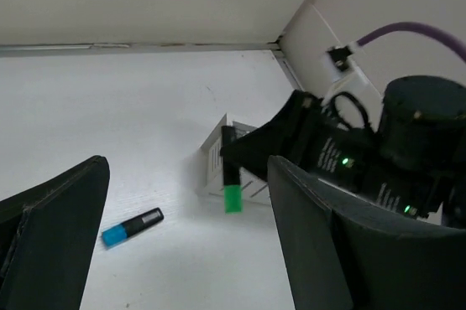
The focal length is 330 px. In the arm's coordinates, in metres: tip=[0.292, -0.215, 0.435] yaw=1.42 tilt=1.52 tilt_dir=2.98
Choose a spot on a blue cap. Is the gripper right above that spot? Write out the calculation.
Blue cap: pixel (116, 235)
Where the gripper would land: (88, 299)
Offset right in the image ≈ 0.024 m
Offset up in the image ≈ 0.091 m
Image right, in the arm's axes = (cos(yaw), sin(yaw)) = (cos(1.42), sin(1.42)) = (0.150, 0.989)
Image up, in the arm's axes = (-sin(yaw), cos(yaw)) = (-0.989, 0.150)
Move = offset right * image right + offset up * image up = 0.024 * (0.150, 0.989) + 0.091 * (-0.989, 0.150) = (-0.086, 0.037) m
Target = tip + move = (0.292, -0.215) + (-0.086, 0.037) = (0.206, -0.178) m
Distance to move = sqrt((-0.086)^2 + 0.037^2) = 0.094 m
Lined up (within 0.02 m)? 0.094 >= 0.02, so no
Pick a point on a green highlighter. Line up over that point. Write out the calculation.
Green highlighter: pixel (232, 172)
Where the gripper would land: (88, 299)
Offset right in the image ≈ 0.121 m
Offset up in the image ≈ 0.113 m
Image right, in the arm's axes = (cos(yaw), sin(yaw)) = (cos(1.42), sin(1.42)) = (0.150, 0.989)
Image up, in the arm's axes = (-sin(yaw), cos(yaw)) = (-0.989, 0.150)
Move = offset right * image right + offset up * image up = 0.121 * (0.150, 0.989) + 0.113 * (-0.989, 0.150) = (-0.094, 0.137) m
Target = tip + move = (0.292, -0.215) + (-0.094, 0.137) = (0.198, -0.078) m
Distance to move = sqrt((-0.094)^2 + 0.137^2) = 0.166 m
Already lined up (within 0.02 m)? 0.166 >= 0.02, so no
